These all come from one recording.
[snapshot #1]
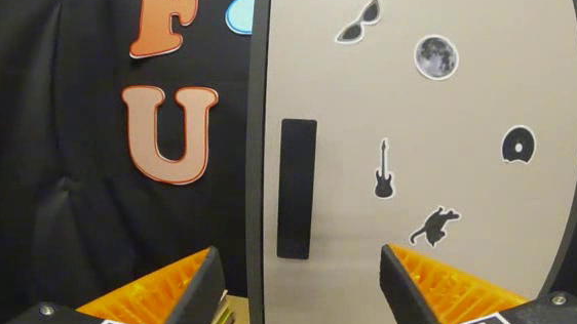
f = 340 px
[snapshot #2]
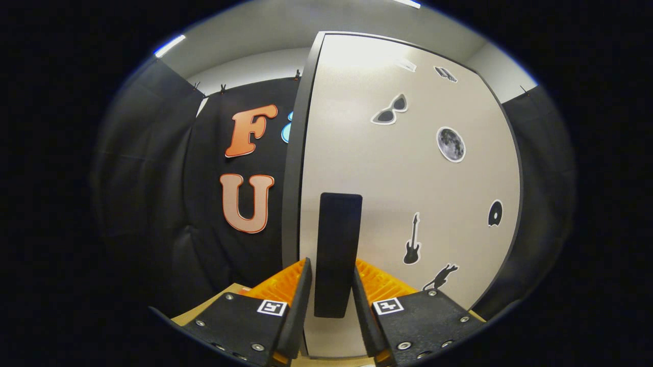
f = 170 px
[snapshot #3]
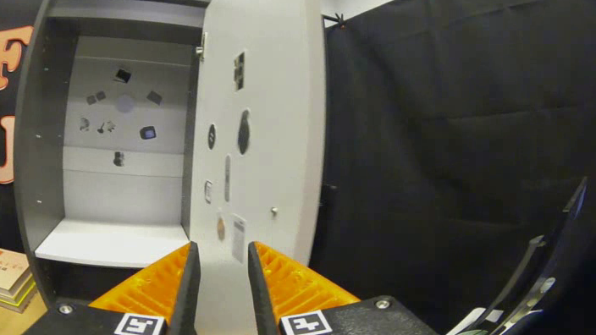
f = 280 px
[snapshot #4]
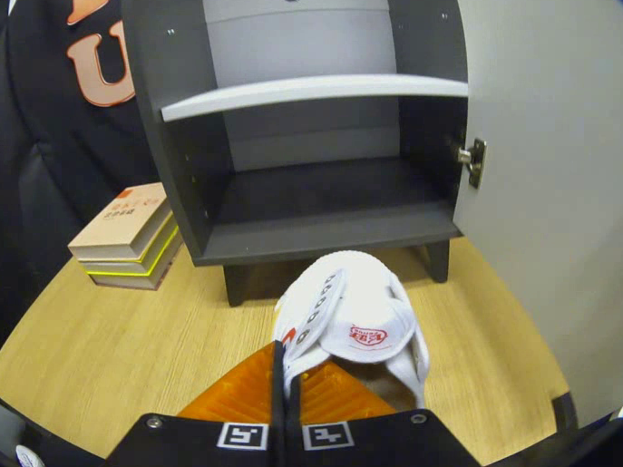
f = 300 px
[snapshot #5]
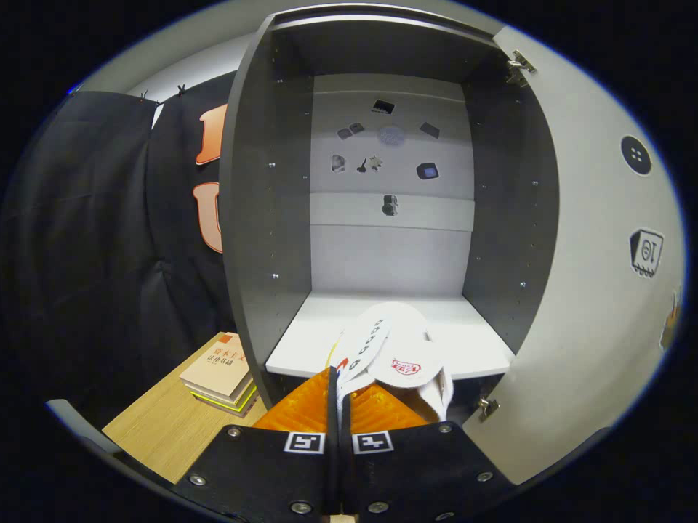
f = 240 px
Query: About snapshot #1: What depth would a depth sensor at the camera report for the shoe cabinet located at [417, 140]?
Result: 11.7 in
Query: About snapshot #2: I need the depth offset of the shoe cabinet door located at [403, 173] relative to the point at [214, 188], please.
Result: -23.0 in
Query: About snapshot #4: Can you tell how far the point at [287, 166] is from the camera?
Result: 22.3 in
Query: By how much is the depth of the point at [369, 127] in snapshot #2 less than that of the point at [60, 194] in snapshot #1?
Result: 32.1 in
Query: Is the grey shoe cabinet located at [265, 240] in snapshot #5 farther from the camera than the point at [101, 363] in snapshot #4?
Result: no
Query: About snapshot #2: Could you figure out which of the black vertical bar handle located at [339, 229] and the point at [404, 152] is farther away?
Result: the point at [404, 152]
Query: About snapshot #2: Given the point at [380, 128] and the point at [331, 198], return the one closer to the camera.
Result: the point at [331, 198]
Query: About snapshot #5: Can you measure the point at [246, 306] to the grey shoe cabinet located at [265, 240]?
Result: 3.7 in
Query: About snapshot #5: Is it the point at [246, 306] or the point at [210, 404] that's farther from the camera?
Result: the point at [210, 404]
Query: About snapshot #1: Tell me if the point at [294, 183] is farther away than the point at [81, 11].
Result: no
